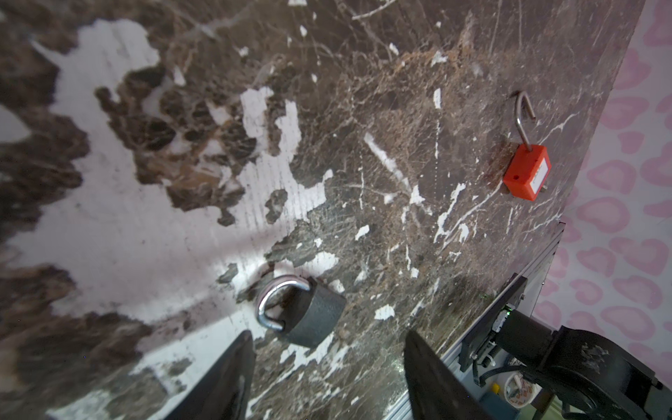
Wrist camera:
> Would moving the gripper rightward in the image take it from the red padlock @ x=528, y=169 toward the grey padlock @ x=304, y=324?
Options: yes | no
no
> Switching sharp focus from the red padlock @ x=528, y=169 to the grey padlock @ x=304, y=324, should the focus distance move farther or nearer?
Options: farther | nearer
nearer
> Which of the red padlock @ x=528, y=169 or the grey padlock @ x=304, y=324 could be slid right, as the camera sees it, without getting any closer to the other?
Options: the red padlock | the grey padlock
the red padlock
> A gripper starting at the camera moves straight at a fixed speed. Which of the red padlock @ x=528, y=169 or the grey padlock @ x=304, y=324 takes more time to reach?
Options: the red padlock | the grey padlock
the red padlock
